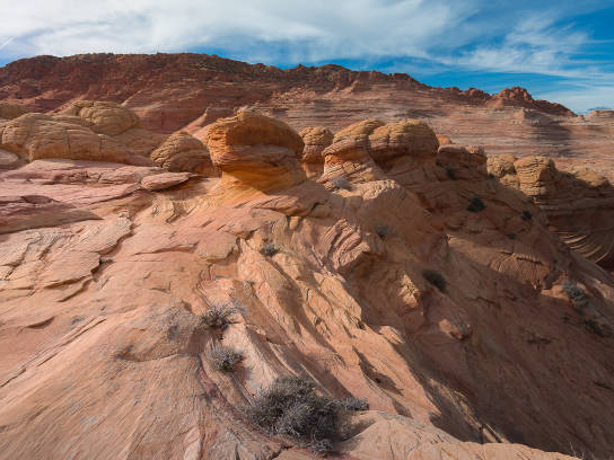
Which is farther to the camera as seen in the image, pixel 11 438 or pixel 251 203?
pixel 251 203

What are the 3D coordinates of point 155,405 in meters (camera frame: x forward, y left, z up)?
(2.96, 1.39, -1.61)

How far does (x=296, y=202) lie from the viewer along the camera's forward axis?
8798 mm

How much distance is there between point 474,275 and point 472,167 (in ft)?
23.4

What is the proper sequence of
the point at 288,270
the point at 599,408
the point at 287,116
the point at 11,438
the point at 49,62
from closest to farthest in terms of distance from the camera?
the point at 11,438 → the point at 288,270 → the point at 599,408 → the point at 287,116 → the point at 49,62

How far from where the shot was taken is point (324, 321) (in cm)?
582

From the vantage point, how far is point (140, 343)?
3662mm

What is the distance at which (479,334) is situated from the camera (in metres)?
9.08

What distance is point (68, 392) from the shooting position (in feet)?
9.71

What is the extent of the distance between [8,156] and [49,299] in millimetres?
12737

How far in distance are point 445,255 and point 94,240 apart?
1055cm

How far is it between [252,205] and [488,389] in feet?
24.0

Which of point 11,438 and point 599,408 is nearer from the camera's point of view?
point 11,438

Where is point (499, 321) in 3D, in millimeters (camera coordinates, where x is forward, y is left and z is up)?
(10514, -6283, -3001)

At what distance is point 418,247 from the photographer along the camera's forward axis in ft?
36.2

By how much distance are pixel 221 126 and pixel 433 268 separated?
7800 millimetres

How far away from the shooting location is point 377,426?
339 centimetres

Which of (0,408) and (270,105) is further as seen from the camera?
(270,105)

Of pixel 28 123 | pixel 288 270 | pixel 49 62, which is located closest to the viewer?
pixel 288 270

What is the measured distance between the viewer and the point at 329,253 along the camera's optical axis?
8092 millimetres

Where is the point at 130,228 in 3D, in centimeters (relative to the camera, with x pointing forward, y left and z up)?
(787, 429, 4)

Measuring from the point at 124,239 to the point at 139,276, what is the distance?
7.00 ft

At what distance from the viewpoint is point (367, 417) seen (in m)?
3.61
